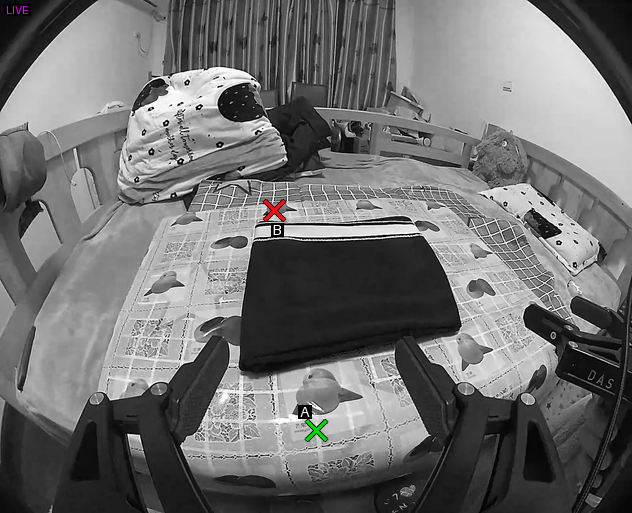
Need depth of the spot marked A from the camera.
Roughly 22.9 cm

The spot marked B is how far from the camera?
Roughly 60.4 cm

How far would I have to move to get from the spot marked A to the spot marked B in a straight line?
Roughly 51.3 cm

